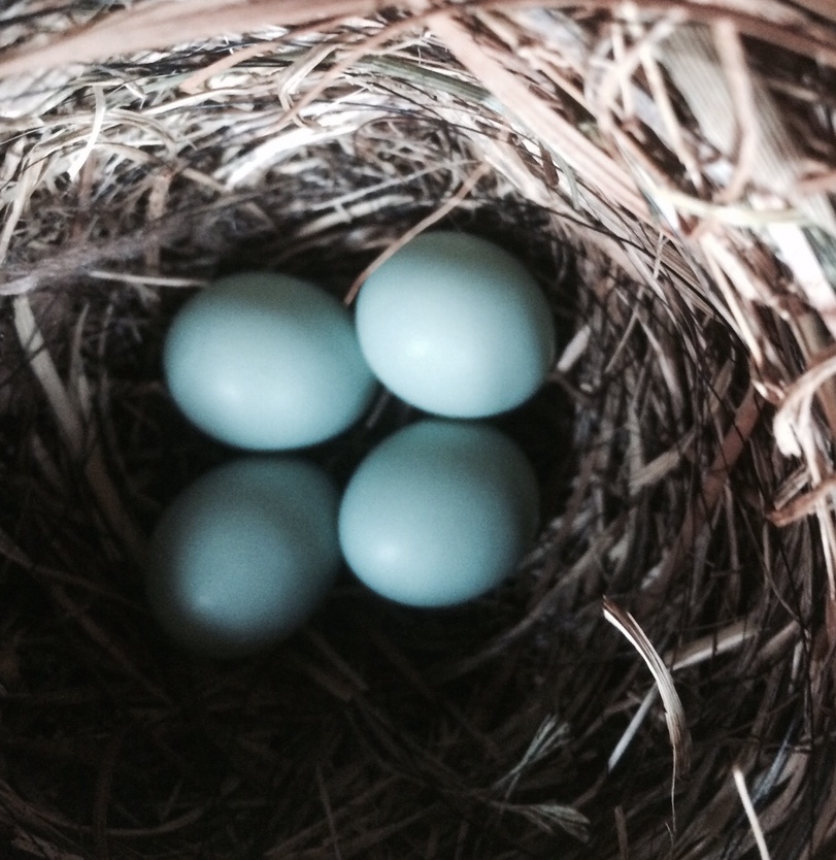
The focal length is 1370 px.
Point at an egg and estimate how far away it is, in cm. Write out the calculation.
Location: (266, 363)
Edge pixels: (167, 336), (373, 392)
Span in the image = sqrt((373 - 167)^2 + (392 - 336)^2) = 213 px
Actual span ≈ 2.0 cm
Distance = focal length * actual span / span in the image = 1370 * 2.0 / 213 = 12.9 cm
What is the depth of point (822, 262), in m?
0.093
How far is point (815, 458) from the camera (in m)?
0.100
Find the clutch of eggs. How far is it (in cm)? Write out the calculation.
Location: (314, 396)
Edge pixels: (163, 622), (525, 272)
Span in the image = sqrt((525 - 163)^2 + (622 - 272)^2) = 504 px
Actual span ≈ 4.7 cm
Distance = focal length * actual span / span in the image = 1370 * 4.7 / 504 = 12.8 cm
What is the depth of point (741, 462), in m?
0.119
